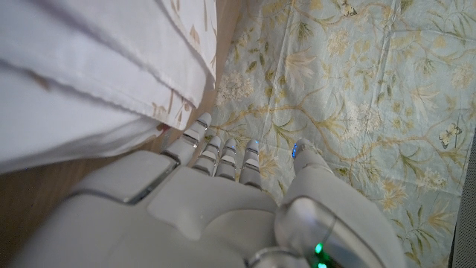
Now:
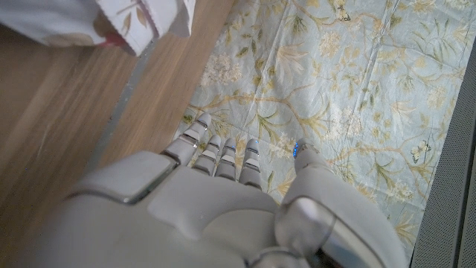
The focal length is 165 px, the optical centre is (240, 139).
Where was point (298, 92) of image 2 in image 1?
[311, 97]
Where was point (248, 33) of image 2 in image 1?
[254, 47]
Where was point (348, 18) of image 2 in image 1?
[354, 12]
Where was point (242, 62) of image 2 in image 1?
[252, 77]
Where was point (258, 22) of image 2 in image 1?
[263, 35]
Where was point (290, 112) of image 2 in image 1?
[305, 117]
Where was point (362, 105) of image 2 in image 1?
[379, 97]
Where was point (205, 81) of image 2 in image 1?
[220, 101]
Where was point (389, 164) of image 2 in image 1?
[416, 154]
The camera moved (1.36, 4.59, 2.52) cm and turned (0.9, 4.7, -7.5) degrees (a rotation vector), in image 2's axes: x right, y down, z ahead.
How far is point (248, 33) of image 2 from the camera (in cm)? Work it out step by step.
Same point in image 1: (254, 47)
Lens distortion: small, but non-square pixels can throw off triangulation
Depth ≈ 51.1 cm
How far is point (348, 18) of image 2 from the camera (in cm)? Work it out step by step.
Same point in image 1: (354, 12)
Lens distortion: small, but non-square pixels can throw off triangulation
Depth ≈ 53.6 cm
